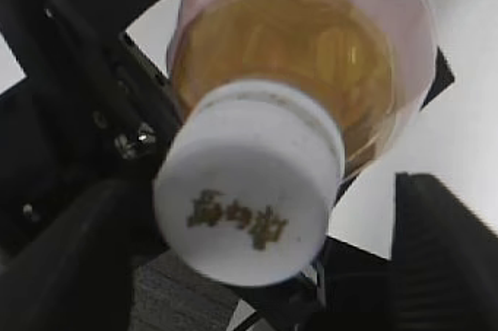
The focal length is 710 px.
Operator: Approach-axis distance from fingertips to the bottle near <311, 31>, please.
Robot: Approximately 2.2 centimetres.
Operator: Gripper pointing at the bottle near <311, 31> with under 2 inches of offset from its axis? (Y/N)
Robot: Y
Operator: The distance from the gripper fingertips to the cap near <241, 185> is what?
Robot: Approximately 1.9 centimetres.
